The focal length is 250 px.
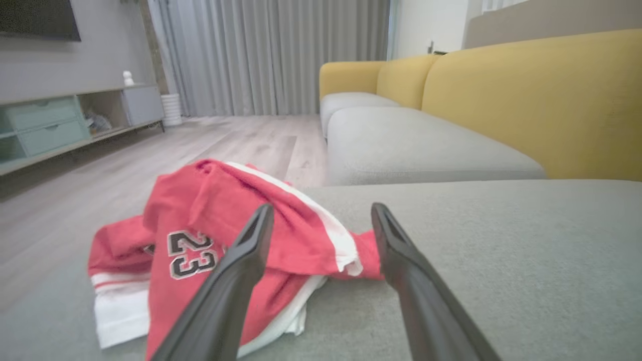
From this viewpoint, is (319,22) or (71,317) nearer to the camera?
(71,317)

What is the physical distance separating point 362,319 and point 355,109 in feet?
4.429

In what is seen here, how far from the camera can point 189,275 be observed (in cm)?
18.0

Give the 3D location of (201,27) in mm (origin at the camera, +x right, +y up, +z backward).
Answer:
(-1541, 2124, -3085)

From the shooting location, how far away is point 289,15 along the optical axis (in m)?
3.066

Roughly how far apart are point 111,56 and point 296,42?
2048 mm

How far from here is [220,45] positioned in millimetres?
3184

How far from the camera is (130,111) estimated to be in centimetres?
209.5

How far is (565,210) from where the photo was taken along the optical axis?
0.343 metres

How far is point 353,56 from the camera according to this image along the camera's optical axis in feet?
10.762

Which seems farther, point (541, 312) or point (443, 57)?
point (443, 57)

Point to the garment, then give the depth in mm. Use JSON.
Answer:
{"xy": [200, 200], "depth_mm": 194}

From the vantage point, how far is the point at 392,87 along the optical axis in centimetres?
207.3

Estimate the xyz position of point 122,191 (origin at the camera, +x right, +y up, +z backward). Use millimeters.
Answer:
(-1090, 1, -1310)

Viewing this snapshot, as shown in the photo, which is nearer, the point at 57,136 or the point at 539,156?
the point at 539,156

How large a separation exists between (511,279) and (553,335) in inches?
2.19

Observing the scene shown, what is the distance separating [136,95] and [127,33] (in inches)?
36.82

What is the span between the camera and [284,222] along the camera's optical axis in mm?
223
